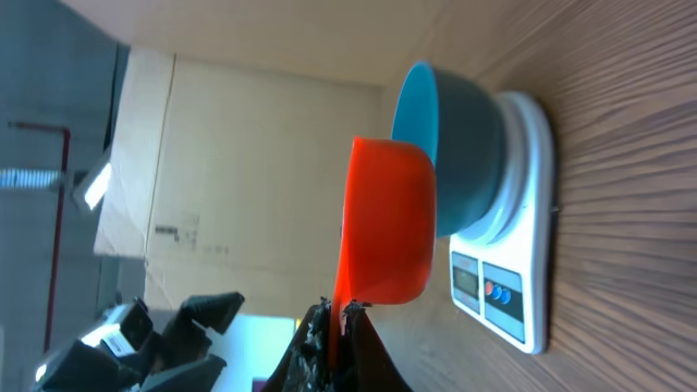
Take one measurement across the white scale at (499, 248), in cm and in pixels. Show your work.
Real size ≈ 21.4 cm
Opposite edges: (496, 333), (508, 92)
Apparent size = sqrt((508 - 496)^2 + (333 - 92)^2) = 241 px
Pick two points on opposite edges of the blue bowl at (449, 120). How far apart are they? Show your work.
Real size ≈ 14.8 cm
Opposite edges: (417, 64), (486, 212)
Apparent size = sqrt((486 - 417)^2 + (212 - 64)^2) = 163 px
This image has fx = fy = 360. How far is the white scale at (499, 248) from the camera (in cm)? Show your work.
Depth = focal length * real size / apparent size = 360 * 21.4 / 241 = 32.0 cm
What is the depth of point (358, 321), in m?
0.08
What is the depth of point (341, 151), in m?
1.14
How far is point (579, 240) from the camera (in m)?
0.25
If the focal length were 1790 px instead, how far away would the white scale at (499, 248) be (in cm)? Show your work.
Depth = focal length * real size / apparent size = 1790 * 21.4 / 241 = 158.9 cm
